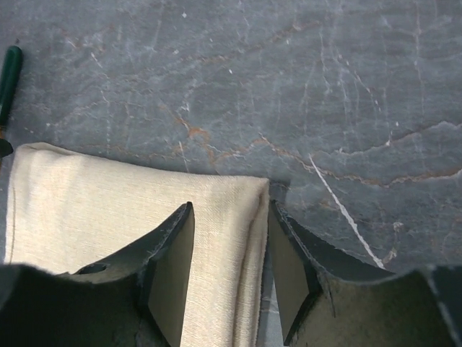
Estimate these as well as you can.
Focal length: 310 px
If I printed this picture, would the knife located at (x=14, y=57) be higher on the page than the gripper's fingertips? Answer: Yes.
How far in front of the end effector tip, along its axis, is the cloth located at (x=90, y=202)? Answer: It's 4.6 centimetres.
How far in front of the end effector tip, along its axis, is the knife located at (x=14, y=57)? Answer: It's 20.8 centimetres.
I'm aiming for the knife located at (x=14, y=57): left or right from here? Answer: I'm going with left.
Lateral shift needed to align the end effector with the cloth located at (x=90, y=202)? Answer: Roughly 10.3 centimetres to the left.
